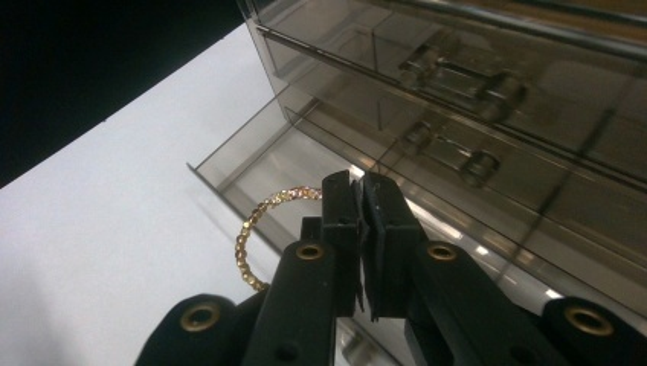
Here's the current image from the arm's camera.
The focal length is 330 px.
For my depth test, please say which of the surface at (144, 305) and the surface at (93, 148) is the farther object.
Answer: the surface at (93, 148)
Judging from the image, how far is the surface at (388, 60) from the surface at (93, 148)? Report lengths in centimetres.
Answer: 24 cm
What's the camera-distance offset of the surface at (275, 170) beyond the surface at (502, 179)? Report lengths in centimetres.
Answer: 8 cm
Estimate the extra distance from the camera to the surface at (388, 60) compared with the surface at (345, 195). Report lengths in centimetres.
Answer: 3 cm
How far does the camera sit from the surface at (145, 270)? Report lengths in centimetres.
Answer: 18 cm
